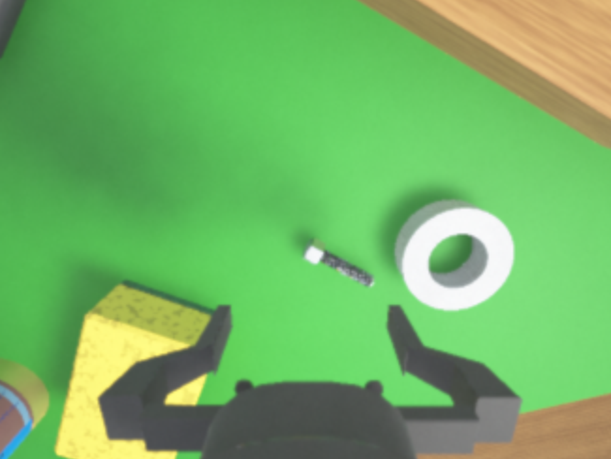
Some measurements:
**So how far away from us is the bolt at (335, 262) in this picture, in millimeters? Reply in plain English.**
The camera sees the bolt at (335, 262) at a depth of 201 millimeters.

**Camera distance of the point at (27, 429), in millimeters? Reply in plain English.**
The camera is separated from the point at (27, 429) by 227 millimeters.

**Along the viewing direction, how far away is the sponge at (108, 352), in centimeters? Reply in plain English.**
The estimated depth of the sponge at (108, 352) from the camera is 18.4 centimeters.

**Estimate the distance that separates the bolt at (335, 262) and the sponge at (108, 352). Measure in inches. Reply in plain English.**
Going straight from the bolt at (335, 262) to the sponge at (108, 352) covers 5.0 inches.

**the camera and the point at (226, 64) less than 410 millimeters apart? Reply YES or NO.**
YES

